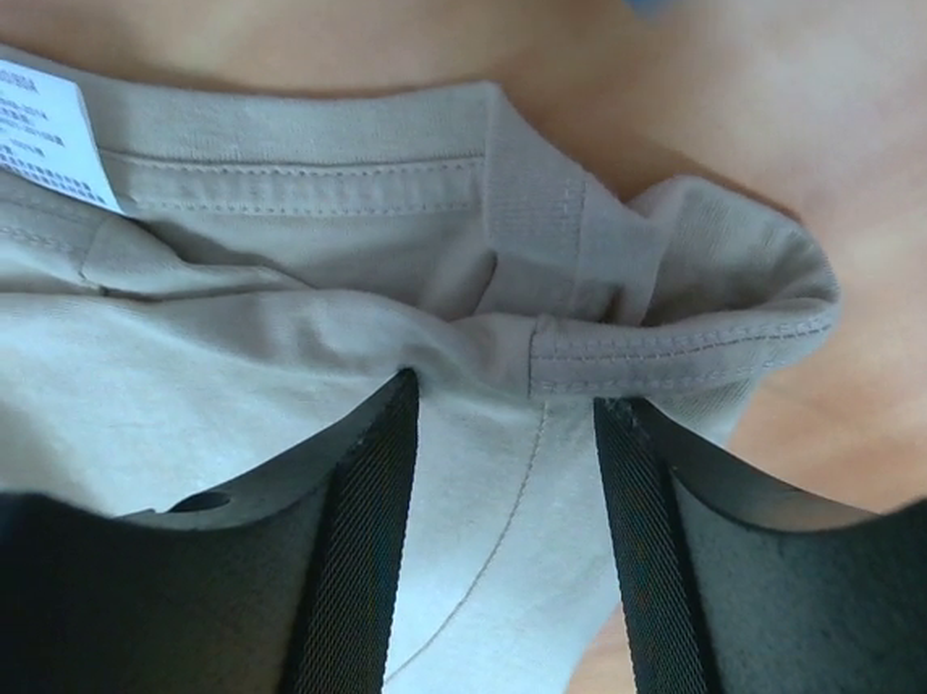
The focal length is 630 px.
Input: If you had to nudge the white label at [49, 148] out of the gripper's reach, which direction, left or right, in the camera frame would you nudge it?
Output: Left.
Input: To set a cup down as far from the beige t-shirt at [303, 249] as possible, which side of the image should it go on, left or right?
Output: Right.
